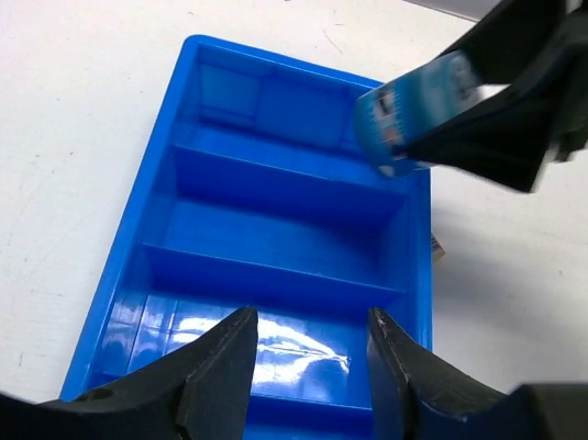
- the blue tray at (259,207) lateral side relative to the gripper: left
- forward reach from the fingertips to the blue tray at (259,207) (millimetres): 192
